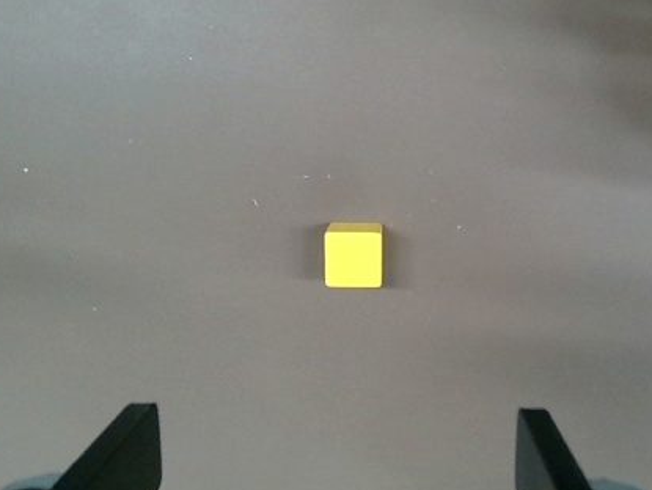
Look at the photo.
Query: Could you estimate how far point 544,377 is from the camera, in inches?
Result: About 23.2 inches.
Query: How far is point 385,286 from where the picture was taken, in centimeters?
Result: About 58.7 centimeters.
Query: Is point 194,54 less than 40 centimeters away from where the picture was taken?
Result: No.
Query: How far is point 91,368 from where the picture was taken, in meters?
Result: About 0.639 meters.
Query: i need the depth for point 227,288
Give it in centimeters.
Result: About 60.4 centimeters.
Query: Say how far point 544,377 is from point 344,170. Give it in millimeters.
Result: About 282 millimeters.
